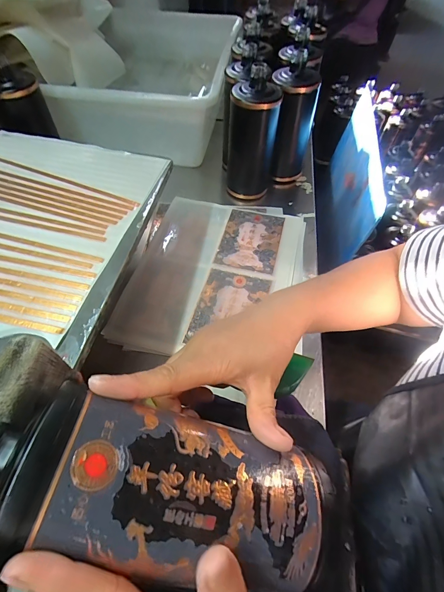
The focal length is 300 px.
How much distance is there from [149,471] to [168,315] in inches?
11.80

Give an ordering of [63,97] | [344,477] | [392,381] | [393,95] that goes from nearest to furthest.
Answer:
[344,477], [63,97], [392,381], [393,95]

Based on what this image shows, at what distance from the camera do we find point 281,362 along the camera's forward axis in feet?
0.761

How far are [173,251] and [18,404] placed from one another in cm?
36.3

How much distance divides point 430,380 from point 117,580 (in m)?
0.237

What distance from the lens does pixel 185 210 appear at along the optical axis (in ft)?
1.850

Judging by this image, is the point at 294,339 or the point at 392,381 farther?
the point at 392,381

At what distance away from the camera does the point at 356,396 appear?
1041 mm

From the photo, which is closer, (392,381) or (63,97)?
(63,97)

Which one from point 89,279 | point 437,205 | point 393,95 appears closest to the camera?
point 89,279

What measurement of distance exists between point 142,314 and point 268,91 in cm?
38.6

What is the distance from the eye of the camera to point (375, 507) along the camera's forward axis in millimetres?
224

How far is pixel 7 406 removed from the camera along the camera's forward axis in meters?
0.164

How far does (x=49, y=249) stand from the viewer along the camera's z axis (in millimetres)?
331

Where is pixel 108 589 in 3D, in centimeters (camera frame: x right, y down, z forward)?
(-4.9, 12.6, 13.0)

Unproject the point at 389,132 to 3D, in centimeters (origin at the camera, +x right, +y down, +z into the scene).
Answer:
(70.2, -68.5, 127.0)

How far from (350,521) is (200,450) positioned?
0.515ft

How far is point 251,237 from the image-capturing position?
53.0 centimetres

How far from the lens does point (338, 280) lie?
0.967 ft

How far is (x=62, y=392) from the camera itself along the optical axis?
0.168m

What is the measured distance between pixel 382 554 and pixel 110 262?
339mm

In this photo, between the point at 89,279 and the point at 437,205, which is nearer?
the point at 89,279

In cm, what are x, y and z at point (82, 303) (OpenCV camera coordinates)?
(-13.4, 0.7, 29.2)
